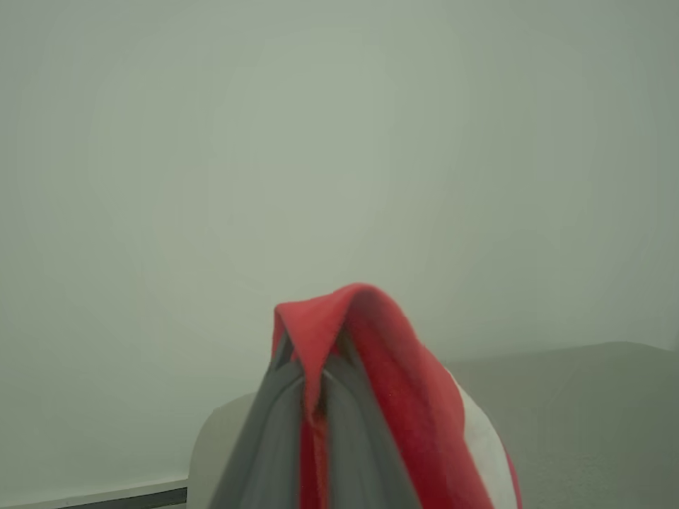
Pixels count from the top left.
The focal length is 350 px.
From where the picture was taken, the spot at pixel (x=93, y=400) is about 64cm away.
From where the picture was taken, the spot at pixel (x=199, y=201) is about 65cm away.
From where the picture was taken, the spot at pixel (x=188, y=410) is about 71cm away.
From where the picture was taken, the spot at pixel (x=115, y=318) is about 63cm away.
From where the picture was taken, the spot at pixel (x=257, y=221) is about 69cm away.
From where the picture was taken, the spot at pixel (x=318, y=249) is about 74cm away.
